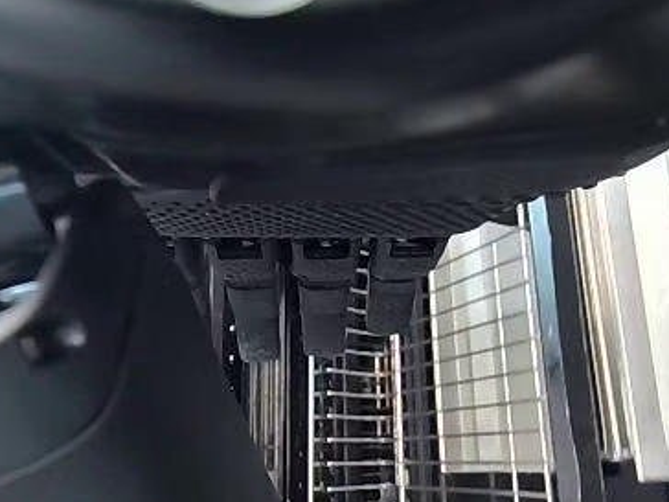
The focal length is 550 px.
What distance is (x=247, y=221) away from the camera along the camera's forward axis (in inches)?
3.61

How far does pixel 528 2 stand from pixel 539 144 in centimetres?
2.0

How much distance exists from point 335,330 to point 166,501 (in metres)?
0.110

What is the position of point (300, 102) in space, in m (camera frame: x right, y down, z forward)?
(-0.004, -0.015, 0.058)

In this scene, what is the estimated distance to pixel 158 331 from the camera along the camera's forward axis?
0.061 m

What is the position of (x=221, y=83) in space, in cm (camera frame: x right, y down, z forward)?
(-1.1, -1.6, 5.5)

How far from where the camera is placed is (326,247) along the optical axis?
0.460 feet

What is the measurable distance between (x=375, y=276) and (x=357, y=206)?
0.214 ft

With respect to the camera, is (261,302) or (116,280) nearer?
(116,280)

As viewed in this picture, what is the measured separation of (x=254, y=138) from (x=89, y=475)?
0.039m

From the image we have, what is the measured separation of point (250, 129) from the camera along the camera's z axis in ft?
0.200

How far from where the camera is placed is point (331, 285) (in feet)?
0.502

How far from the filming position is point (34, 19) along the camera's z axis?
0.047m

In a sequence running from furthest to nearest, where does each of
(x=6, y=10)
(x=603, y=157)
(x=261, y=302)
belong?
(x=261, y=302) → (x=603, y=157) → (x=6, y=10)

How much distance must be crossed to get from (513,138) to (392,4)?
2.3 centimetres

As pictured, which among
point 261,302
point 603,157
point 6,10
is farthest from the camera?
point 261,302

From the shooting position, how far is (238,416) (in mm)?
74

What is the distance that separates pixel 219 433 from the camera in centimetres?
6.9

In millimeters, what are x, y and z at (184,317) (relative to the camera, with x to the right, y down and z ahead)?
(-18, 8, 66)

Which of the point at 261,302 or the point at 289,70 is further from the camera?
the point at 261,302

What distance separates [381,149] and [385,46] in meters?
0.014

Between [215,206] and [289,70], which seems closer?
[289,70]

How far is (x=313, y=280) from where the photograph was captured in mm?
148
